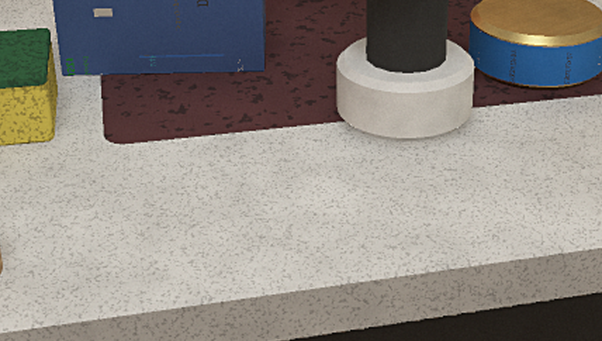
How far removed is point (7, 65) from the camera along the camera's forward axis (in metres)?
0.60

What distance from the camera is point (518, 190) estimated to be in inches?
21.69

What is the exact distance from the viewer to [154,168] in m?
0.58

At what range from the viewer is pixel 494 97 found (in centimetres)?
64.1

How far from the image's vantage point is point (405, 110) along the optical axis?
1.918 ft

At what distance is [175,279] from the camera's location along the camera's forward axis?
1.621 ft
